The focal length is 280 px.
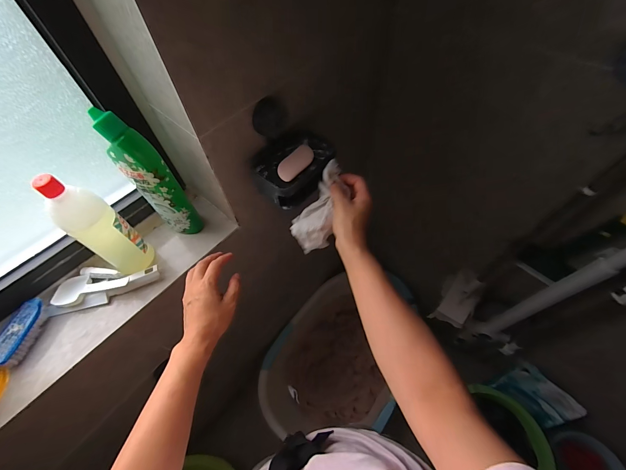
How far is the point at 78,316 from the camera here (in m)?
0.464

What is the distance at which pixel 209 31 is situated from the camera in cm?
32.0

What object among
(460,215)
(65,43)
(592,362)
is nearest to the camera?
(65,43)

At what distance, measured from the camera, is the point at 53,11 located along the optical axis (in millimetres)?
304

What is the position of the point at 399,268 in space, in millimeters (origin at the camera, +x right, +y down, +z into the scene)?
(313, 122, 1031)

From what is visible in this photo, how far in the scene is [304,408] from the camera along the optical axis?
1006mm

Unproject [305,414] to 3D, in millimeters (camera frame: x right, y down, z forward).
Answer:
(-25, 632, 1000)

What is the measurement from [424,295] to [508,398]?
0.510m

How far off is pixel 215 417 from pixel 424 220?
3.397 ft

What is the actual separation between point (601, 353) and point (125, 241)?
140.4 cm

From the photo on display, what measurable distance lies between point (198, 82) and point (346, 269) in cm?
30.4

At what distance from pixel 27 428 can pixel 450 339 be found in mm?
1234

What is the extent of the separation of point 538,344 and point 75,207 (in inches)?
55.25

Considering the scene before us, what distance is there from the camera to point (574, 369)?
1.018 meters

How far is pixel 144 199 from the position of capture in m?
0.496

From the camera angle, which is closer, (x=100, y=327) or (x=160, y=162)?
(x=160, y=162)

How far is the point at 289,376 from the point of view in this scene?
1211 millimetres

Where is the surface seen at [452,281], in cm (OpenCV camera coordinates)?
(46.5, 15.5, 94.4)

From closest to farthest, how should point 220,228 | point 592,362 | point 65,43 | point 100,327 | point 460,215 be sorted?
point 65,43 < point 100,327 < point 220,228 < point 460,215 < point 592,362

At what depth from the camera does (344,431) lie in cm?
45.0

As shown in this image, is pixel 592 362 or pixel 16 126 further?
pixel 592 362

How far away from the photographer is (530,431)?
40.25 inches

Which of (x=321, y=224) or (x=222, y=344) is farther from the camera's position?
(x=222, y=344)
